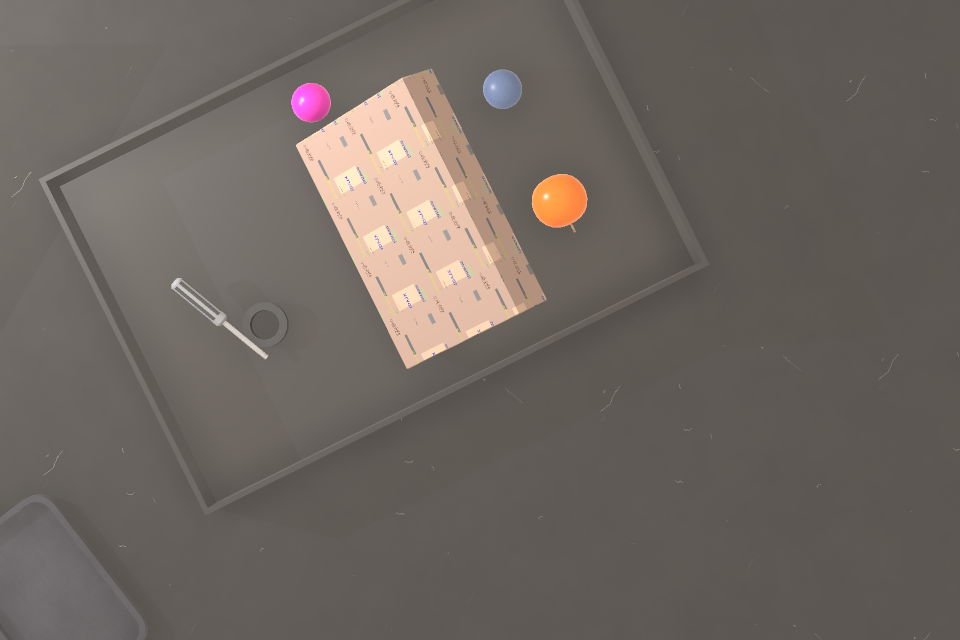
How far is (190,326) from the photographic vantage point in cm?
222.0

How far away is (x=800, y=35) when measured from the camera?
222.6 centimetres

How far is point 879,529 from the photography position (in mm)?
2224

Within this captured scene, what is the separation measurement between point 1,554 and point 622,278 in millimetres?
748

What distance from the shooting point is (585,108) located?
222.2cm

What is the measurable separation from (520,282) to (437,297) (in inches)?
3.77

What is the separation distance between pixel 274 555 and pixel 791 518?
0.572 metres

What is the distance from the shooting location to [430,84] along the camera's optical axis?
6.890ft

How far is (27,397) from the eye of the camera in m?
2.222

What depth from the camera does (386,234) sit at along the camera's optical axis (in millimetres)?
2143

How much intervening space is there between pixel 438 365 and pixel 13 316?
0.472m

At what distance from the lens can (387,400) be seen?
2.220 meters

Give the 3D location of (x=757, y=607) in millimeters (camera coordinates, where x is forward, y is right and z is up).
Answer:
(2224, 306, -317)

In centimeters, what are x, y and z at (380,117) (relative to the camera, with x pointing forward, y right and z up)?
(210.2, -10.4, 21.1)
